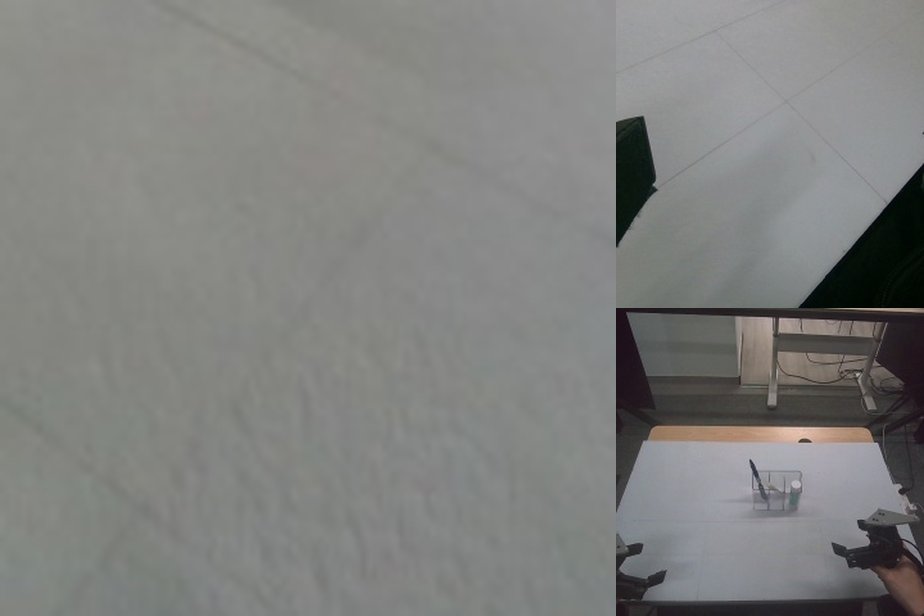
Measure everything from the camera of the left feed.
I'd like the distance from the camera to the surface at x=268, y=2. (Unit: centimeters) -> ~25.3 cm
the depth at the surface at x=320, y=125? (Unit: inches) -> ~9.4 in
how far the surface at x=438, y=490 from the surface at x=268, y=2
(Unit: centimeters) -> ~11.4 cm
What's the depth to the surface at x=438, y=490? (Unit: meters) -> ~0.205 m
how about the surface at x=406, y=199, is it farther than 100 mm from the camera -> Yep
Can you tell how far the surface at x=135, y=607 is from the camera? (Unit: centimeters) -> ~19.5 cm
